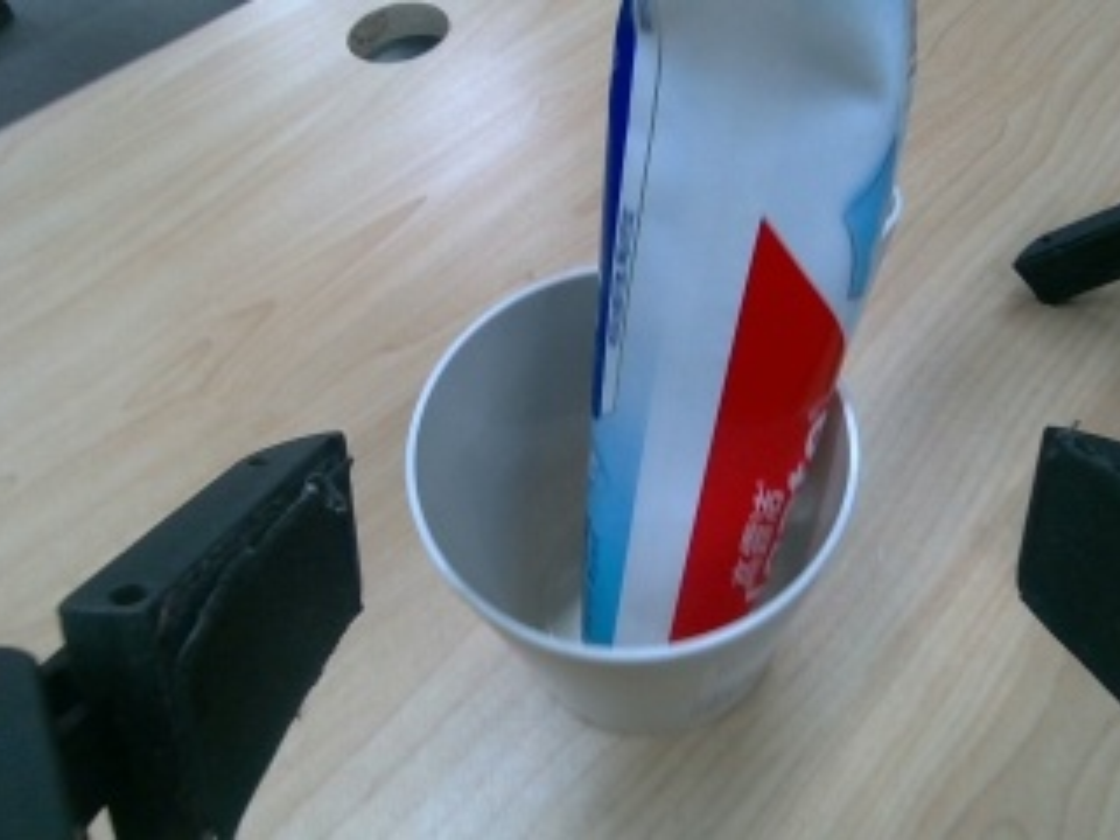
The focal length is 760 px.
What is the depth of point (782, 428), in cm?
12.2
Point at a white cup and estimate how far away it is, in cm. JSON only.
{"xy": [498, 435], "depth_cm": 15.8}
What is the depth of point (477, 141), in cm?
32.0
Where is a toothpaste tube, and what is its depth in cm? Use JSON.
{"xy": [761, 82], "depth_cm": 9.4}
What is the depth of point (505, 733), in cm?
19.8
